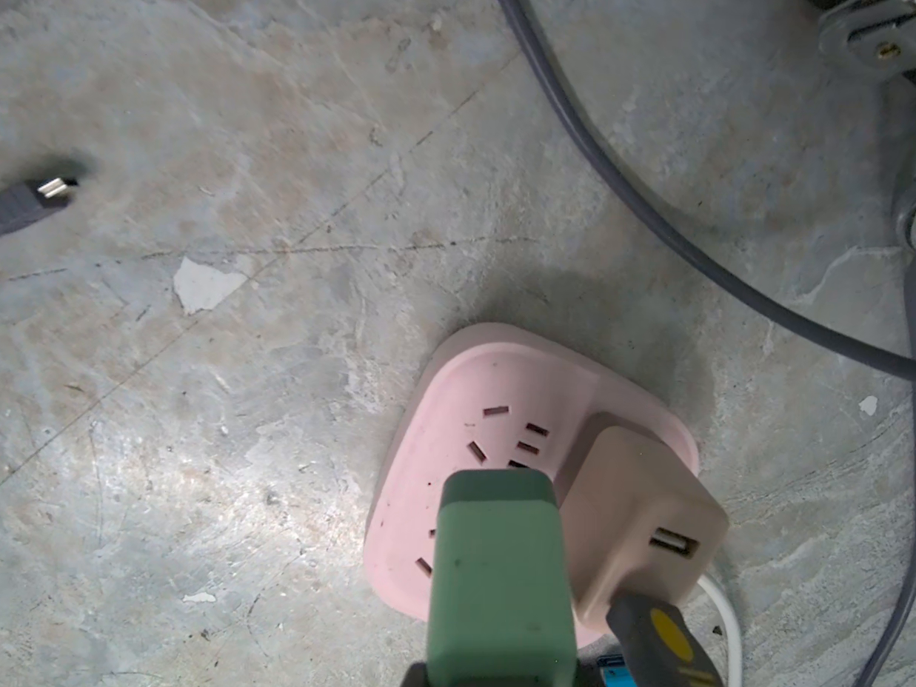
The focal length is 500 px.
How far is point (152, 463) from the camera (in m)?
0.17
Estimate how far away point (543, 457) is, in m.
0.16
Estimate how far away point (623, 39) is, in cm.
14.8
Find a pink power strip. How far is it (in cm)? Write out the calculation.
Pixel: (509, 394)
Edge pixels: (370, 514), (621, 378)
Span in pixels = √((621 - 370)² + (514 - 378)²) = 285 px
True span ≈ 8.8 cm
Distance from the camera = focal length · true span / span in pixels = 500 · 8.8 / 285 = 15.4 cm
